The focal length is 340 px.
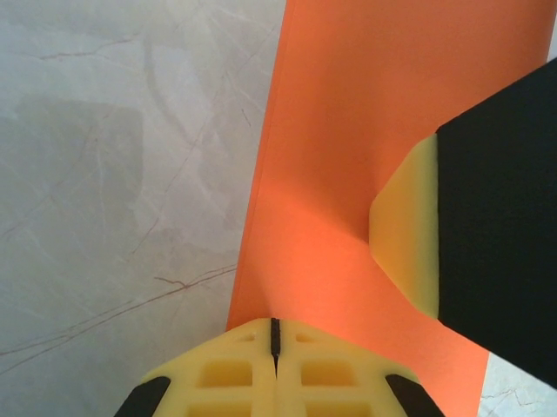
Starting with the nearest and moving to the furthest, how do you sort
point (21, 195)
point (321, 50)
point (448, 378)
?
point (21, 195) → point (321, 50) → point (448, 378)

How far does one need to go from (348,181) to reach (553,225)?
56 millimetres

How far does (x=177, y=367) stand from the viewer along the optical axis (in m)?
0.066

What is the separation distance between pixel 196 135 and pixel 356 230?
56 millimetres

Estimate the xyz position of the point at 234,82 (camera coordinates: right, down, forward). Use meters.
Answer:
(-0.009, -0.030, 0.081)

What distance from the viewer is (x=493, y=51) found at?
132 millimetres

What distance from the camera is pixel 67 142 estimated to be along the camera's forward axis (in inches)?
2.59

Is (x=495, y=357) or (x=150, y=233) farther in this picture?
(x=495, y=357)

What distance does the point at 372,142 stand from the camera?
104 millimetres

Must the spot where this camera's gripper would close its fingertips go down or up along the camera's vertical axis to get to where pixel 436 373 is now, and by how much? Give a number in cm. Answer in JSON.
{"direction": "down", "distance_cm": 3.3}

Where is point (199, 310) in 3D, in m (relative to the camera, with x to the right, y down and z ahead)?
(-0.018, 0.025, 0.084)

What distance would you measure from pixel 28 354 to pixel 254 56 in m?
0.081

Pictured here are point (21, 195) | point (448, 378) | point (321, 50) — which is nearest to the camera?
point (21, 195)

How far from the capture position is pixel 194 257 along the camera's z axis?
0.269 ft

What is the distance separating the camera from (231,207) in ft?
0.278

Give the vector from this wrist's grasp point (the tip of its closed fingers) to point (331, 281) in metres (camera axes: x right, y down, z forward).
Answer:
(0.017, -0.014, 0.011)

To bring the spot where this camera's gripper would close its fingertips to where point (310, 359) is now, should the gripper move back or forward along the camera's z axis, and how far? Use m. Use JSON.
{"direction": "back", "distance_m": 0.024}

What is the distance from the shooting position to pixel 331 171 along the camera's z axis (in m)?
0.098

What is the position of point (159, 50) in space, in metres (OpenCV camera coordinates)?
(-0.024, -0.034, 0.072)

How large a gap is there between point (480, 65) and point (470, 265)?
0.338 feet

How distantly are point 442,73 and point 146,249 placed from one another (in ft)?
0.366

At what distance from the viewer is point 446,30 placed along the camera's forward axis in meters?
0.116

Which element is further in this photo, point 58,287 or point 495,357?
point 495,357

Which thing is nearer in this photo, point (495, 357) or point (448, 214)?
point (448, 214)

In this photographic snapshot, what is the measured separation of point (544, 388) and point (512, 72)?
18.3 cm

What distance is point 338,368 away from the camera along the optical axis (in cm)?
7.0

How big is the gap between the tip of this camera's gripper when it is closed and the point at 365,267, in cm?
3.7
